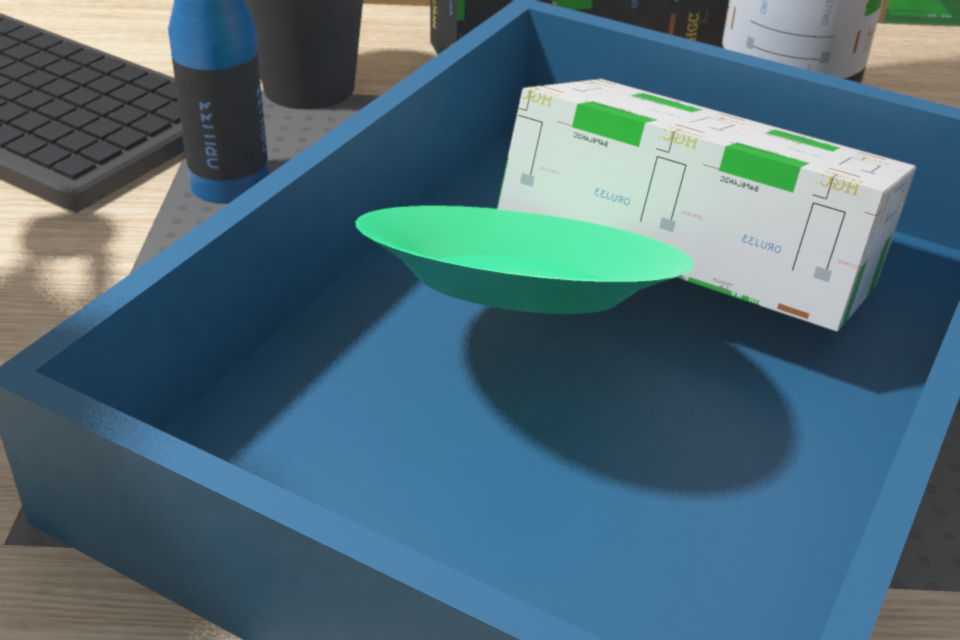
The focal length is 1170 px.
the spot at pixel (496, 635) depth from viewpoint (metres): 0.337
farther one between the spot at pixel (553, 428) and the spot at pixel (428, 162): spot at pixel (428, 162)
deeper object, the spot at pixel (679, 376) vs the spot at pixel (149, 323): spot at pixel (679, 376)
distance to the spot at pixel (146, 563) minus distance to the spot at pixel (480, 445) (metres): -0.071
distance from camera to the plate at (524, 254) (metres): 0.533
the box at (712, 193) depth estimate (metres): 0.520
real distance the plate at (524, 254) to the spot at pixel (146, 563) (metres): 0.213
